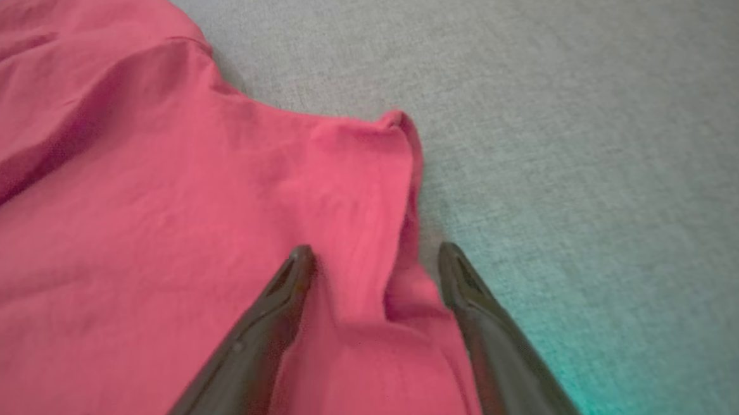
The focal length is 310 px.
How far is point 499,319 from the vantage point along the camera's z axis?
74mm

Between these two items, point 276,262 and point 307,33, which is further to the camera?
point 307,33

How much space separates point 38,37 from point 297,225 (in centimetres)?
20.4

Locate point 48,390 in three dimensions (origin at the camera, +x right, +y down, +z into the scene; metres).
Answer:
(-0.096, 0.054, 0.085)

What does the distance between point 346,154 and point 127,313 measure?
87 mm

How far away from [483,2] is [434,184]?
112mm

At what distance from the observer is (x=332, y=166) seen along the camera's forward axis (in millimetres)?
112

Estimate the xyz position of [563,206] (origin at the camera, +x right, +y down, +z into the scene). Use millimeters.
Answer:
(64, 0, 103)

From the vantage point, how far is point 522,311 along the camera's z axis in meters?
0.090

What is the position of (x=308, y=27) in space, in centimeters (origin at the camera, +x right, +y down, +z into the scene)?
(-3.2, -9.4, 16.9)

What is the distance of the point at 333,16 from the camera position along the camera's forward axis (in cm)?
17.2

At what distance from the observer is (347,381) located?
8.3cm

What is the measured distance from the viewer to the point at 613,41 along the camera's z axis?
5.42 inches

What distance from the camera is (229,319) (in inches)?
3.65

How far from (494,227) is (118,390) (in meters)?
0.124

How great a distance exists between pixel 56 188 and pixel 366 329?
0.438 ft

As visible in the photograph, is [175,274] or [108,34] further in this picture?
[108,34]

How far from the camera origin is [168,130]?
12.5cm

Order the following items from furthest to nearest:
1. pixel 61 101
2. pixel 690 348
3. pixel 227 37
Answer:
1. pixel 227 37
2. pixel 61 101
3. pixel 690 348

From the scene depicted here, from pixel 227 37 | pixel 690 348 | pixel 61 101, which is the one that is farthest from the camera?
pixel 227 37

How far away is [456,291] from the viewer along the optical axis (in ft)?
0.276

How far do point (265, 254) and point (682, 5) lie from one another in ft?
0.735
